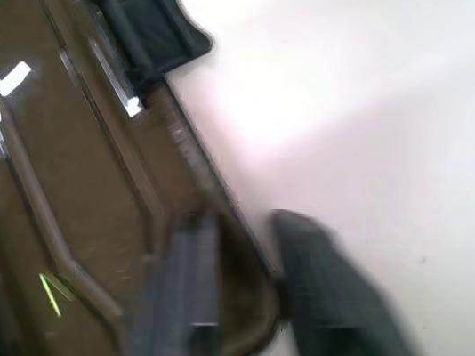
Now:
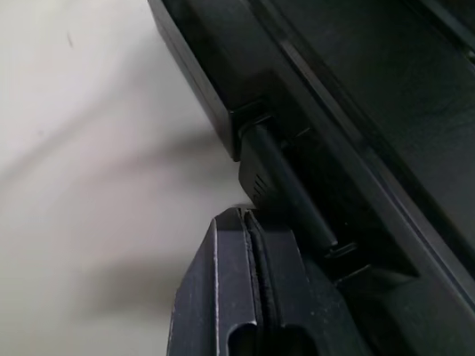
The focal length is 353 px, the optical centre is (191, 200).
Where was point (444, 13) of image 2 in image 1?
out of view
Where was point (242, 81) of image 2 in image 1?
out of view
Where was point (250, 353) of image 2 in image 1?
on the gripper
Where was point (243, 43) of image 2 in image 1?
out of view
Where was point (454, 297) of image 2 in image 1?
out of view
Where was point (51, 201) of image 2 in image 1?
out of view
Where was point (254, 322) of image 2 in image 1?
on the gripper
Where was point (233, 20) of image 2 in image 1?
out of view
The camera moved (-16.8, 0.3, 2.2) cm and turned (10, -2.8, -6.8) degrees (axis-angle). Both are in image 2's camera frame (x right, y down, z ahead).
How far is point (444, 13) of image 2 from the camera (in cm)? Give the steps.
In image 1: out of view, so can't triangulate
Depth ≈ 7.8 cm
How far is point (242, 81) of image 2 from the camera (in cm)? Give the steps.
In image 1: out of view, so can't triangulate
Depth ≈ 8.4 cm
